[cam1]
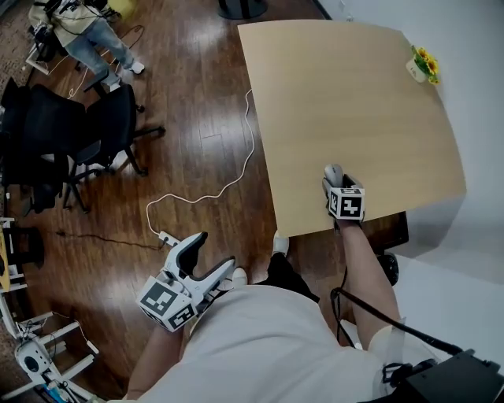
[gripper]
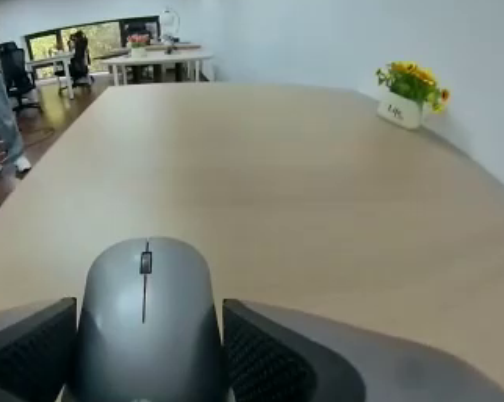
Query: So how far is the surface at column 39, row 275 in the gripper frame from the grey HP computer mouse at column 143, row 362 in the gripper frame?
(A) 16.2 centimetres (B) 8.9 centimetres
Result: (A)
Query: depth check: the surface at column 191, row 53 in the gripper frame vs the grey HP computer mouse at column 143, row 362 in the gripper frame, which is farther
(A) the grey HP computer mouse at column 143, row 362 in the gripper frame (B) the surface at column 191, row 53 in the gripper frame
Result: (B)
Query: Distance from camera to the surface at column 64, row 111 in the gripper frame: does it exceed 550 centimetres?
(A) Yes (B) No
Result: (B)
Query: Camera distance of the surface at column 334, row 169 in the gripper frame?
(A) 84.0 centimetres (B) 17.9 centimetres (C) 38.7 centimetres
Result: (C)
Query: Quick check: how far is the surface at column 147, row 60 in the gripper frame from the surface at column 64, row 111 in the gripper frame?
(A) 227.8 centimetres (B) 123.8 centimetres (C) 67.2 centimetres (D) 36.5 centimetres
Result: (A)
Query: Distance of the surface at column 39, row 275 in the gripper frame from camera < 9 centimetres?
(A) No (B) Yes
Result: (A)
